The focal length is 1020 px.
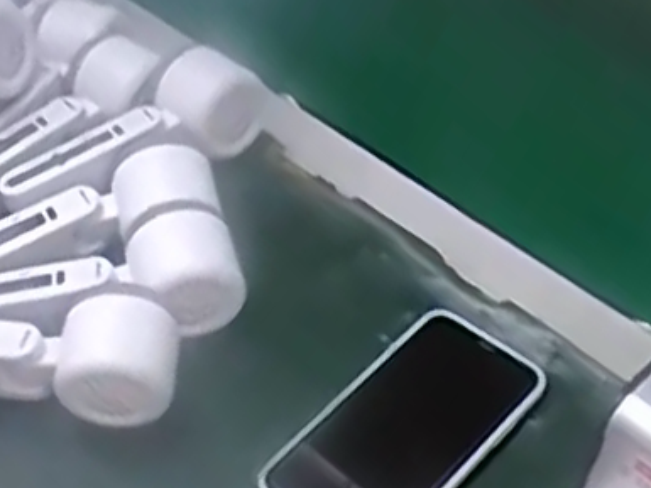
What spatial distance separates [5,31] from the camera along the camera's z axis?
23.53 inches

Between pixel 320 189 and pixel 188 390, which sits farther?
pixel 320 189

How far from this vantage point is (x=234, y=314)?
1.778 ft

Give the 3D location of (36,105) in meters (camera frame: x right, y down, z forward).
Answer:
(-0.171, -0.082, 0.602)

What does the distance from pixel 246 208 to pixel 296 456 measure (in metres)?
0.160

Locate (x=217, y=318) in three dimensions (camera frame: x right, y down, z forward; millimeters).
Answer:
(-57, 39, 537)

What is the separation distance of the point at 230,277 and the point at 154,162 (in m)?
0.078

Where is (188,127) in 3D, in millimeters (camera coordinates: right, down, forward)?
(-80, -68, 598)

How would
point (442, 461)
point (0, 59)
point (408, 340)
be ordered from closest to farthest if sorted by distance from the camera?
1. point (442, 461)
2. point (408, 340)
3. point (0, 59)

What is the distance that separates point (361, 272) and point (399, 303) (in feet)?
0.094

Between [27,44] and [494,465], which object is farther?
[27,44]

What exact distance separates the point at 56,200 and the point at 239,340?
127 millimetres

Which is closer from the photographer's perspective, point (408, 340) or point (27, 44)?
point (408, 340)

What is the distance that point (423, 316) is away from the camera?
54.4cm

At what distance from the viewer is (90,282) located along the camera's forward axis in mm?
510

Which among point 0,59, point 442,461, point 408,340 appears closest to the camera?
point 442,461

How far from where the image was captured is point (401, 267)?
56.8 centimetres

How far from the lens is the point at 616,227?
4.387 feet

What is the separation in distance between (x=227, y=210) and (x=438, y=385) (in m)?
0.157

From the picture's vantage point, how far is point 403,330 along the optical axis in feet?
1.774

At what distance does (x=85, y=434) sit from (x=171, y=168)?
0.513 feet

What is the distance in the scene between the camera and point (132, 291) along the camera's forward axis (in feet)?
1.646

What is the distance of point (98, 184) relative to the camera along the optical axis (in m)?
0.556
